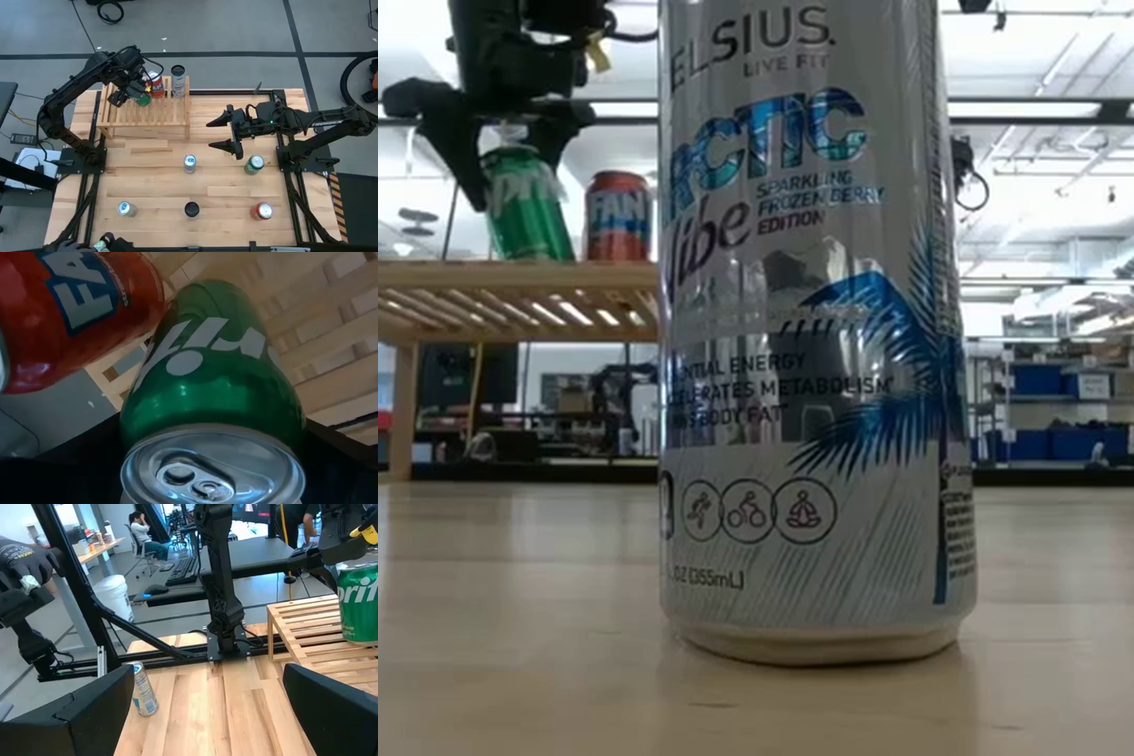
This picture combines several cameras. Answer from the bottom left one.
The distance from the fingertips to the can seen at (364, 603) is 351 mm.
